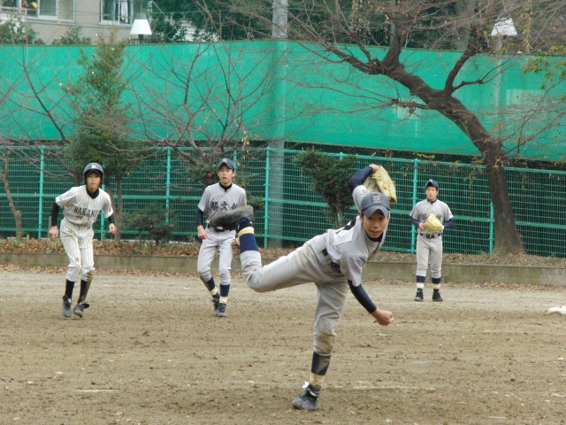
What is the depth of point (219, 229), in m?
43.918
